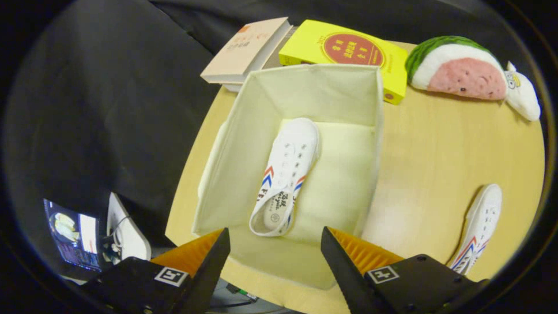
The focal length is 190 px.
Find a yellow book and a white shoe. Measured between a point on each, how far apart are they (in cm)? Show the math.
Yellow book: at (321, 44), depth ~ 32.5 cm
White shoe: at (296, 146), depth ~ 31.0 cm
Gap in the image plane ~ 26.0 cm
Depth gap = 32.5 - 31.0 = 1.5 cm
Distance = sqrt(gap in the image plane**2 + depth gap**2) = sqrt(26.0**2 + 1.5**2) = 26.0 cm
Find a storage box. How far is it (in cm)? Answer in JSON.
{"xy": [324, 93], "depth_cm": 25.8}
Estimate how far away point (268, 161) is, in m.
0.320
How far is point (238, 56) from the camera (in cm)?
38.0
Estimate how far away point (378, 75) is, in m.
0.183
